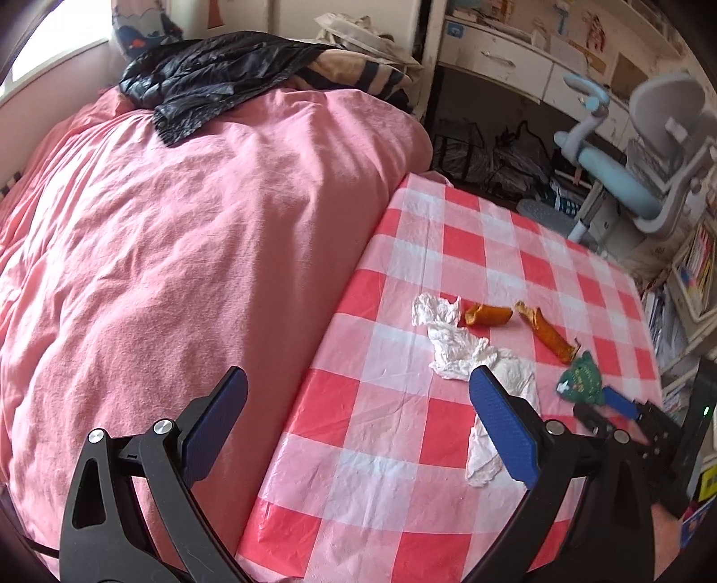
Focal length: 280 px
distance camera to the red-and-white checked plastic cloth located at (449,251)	30.1 cm.
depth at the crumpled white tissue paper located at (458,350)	22.0 cm.
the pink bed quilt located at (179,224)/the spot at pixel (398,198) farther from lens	The spot at pixel (398,198).
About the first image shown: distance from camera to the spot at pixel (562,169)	110.3 cm.
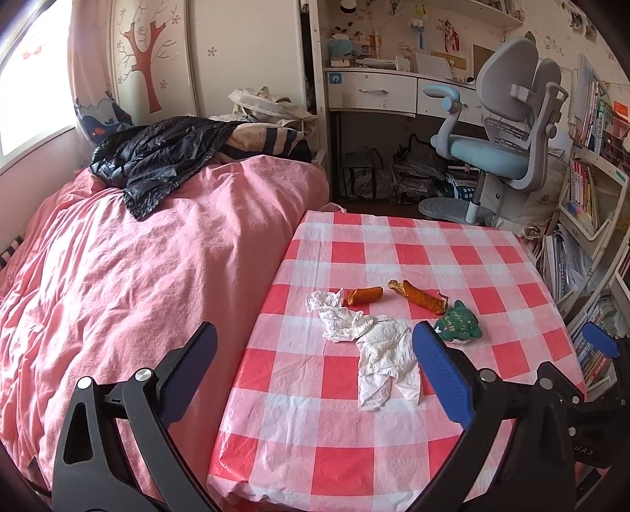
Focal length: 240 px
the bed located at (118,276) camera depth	29.3 cm.
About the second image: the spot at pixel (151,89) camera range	87.0 cm.
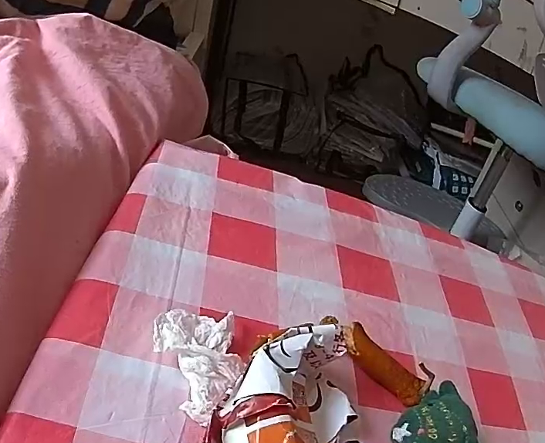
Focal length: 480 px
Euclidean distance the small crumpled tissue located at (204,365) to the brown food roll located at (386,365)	12.8 cm.
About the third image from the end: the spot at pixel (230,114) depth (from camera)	34.3 cm.
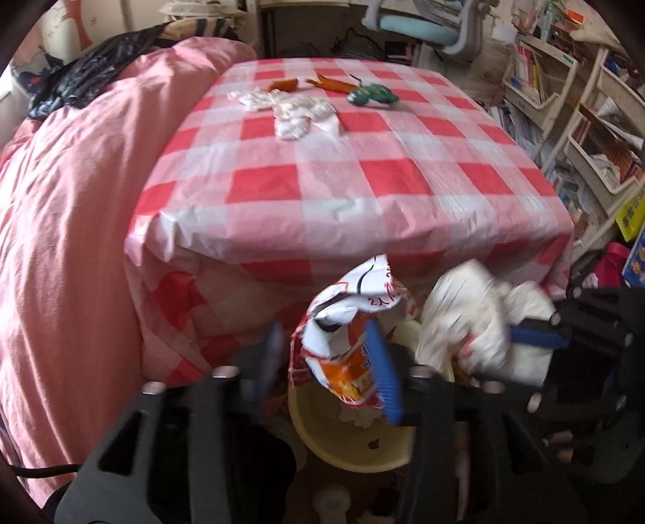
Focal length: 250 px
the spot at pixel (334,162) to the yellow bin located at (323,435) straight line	32.1 cm.
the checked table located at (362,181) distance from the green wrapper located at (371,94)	16.8 cm.
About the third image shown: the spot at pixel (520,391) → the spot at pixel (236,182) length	31.9 cm.
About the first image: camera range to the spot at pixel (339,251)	26.3 cm.
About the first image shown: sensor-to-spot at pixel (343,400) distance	19.2 cm.
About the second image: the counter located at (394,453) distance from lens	16.5 cm.
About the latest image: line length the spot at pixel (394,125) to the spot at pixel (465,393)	28.4 cm.
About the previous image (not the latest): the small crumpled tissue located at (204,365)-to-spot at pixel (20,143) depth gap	6.0 cm.
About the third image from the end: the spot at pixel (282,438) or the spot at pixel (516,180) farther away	The spot at pixel (516,180).
